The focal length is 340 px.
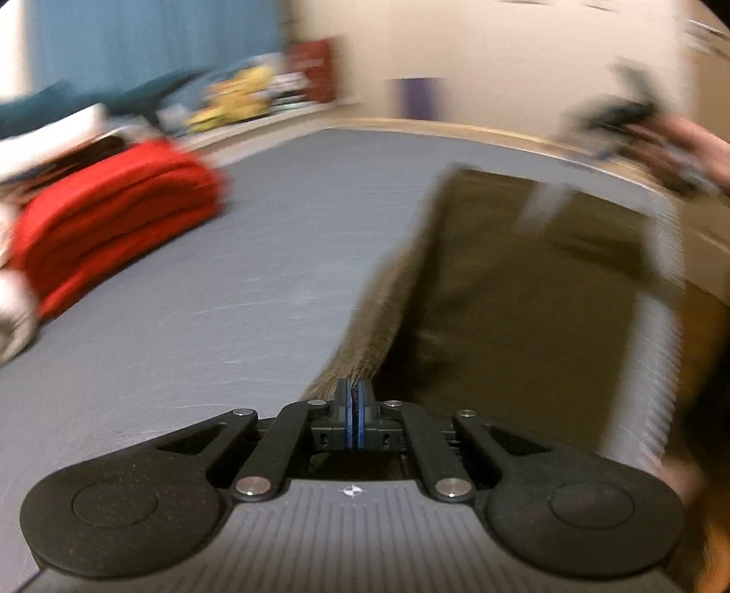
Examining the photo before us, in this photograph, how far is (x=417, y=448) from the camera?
0.247 feet

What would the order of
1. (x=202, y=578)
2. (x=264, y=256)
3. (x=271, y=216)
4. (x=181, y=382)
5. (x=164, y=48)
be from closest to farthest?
(x=202, y=578), (x=181, y=382), (x=264, y=256), (x=271, y=216), (x=164, y=48)

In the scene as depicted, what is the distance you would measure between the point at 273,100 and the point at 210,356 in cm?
150.0

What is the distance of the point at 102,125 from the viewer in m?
0.641

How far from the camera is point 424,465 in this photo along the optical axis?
2.67 inches

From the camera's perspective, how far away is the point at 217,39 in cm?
143.2

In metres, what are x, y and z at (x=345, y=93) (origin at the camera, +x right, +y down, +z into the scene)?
(-0.056, -1.083, 1.495)

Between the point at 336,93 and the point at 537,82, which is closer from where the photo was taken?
the point at 537,82

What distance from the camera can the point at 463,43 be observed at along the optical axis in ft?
3.793

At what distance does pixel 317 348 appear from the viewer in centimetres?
39.8

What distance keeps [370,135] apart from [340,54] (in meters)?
0.565

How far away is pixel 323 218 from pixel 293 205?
136mm

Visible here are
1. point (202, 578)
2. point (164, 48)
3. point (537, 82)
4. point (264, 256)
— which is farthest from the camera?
point (164, 48)

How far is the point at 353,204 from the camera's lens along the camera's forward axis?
718 millimetres

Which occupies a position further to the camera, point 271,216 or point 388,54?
point 388,54

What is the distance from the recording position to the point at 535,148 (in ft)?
3.106

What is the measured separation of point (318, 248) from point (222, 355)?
260 millimetres

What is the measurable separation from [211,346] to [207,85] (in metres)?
1.829

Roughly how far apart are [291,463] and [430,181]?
80.9cm

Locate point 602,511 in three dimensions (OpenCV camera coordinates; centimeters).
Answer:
(4.8, 4.1, 4.5)

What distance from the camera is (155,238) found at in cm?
70.1

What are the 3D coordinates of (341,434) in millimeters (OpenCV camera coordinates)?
(-5, 37, 94)

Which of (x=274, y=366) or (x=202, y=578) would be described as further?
(x=274, y=366)
